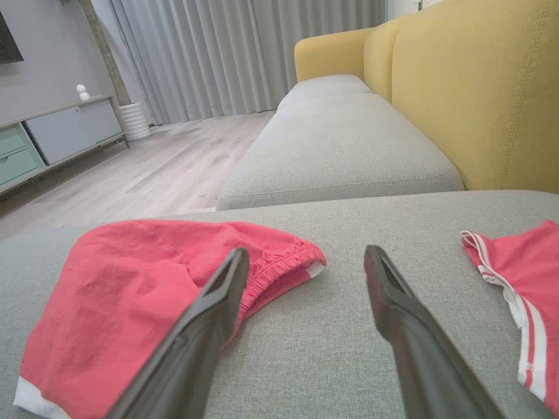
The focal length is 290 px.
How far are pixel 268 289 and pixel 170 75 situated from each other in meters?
4.03

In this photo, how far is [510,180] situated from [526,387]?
47.4cm

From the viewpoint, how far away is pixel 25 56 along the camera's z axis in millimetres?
2415

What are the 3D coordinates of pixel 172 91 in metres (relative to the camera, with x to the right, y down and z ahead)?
(-1.320, -1.460, 3.773)

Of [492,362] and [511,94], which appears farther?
[511,94]

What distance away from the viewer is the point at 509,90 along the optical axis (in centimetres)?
46.7

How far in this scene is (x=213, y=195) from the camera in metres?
1.54

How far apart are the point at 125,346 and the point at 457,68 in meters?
0.81

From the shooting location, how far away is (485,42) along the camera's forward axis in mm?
521

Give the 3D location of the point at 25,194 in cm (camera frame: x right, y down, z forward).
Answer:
(-189.0, -11.3, 223.5)

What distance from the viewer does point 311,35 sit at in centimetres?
326.8

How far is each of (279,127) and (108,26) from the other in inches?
132.94

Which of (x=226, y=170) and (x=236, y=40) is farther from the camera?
(x=236, y=40)

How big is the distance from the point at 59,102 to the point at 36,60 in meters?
0.34

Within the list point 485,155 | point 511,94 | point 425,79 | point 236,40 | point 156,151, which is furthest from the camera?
point 236,40

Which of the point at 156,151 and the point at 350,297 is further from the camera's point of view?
the point at 156,151

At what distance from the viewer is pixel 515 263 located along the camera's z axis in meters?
0.24

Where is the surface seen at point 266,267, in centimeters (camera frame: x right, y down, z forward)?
(-1.1, 5.4, 26.2)

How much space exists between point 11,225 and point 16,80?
1342mm

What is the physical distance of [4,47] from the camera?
7.175ft

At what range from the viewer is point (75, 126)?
2411 mm

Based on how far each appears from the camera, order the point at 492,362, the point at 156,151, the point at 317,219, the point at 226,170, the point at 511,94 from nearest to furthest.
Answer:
1. the point at 492,362
2. the point at 317,219
3. the point at 511,94
4. the point at 226,170
5. the point at 156,151

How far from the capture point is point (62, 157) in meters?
2.27
